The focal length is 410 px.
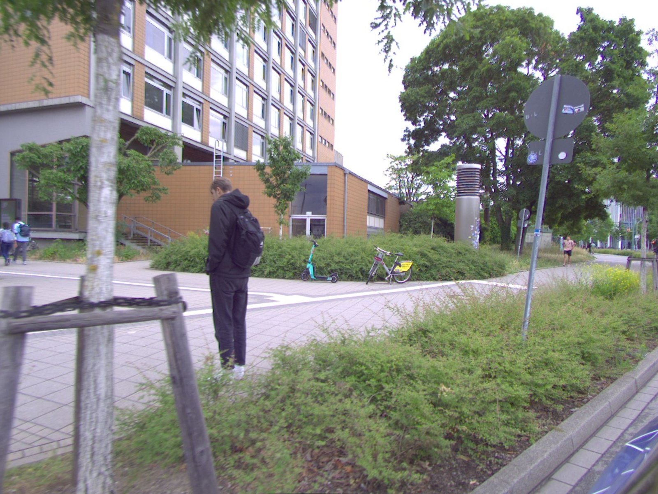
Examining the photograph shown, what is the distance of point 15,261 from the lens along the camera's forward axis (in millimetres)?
15798

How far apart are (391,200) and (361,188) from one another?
848 cm

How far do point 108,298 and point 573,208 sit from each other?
114ft

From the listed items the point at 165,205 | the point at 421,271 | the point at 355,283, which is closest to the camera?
the point at 355,283

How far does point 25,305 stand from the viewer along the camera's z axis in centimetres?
689

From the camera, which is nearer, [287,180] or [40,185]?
[287,180]

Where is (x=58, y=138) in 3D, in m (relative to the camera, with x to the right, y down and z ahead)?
(-14.03, -5.40, 20.54)

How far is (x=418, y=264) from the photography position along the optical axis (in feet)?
45.0

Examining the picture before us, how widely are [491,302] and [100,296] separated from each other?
7.24m

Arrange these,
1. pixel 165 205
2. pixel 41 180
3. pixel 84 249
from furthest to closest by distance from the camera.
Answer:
pixel 165 205 → pixel 84 249 → pixel 41 180

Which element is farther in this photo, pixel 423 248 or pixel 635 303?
pixel 423 248

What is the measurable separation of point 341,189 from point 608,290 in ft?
51.4

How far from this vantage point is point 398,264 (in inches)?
488

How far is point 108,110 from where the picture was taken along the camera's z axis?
1760 millimetres

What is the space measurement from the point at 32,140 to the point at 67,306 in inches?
757

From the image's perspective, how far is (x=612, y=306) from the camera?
20.3ft

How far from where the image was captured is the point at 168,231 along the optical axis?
2297cm

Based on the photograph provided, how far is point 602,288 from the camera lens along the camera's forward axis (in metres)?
7.44

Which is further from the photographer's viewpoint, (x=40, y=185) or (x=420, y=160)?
(x=420, y=160)

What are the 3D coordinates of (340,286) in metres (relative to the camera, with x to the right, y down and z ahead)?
(0.32, 1.04, 11.17)

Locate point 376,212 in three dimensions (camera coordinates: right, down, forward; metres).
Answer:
(3.52, -2.47, 30.07)

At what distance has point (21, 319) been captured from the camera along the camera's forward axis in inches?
231

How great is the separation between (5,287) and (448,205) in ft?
58.1
